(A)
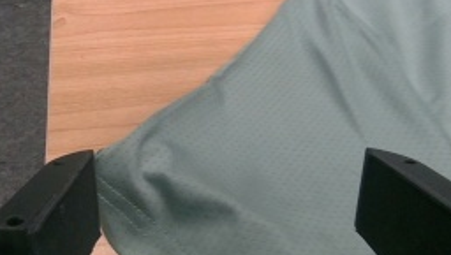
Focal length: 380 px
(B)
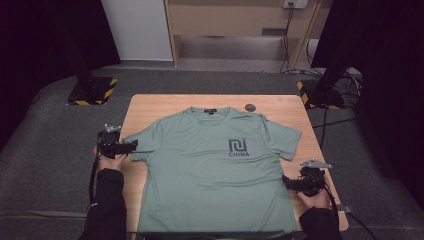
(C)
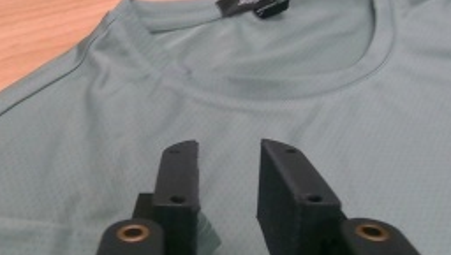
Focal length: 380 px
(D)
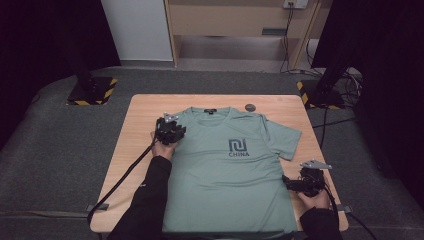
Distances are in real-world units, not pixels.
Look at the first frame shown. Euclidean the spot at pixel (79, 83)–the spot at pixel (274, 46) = 10.2 centimeters
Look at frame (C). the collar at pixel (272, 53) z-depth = 23.0 centimeters
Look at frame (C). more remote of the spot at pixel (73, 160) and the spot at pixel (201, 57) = the spot at pixel (201, 57)
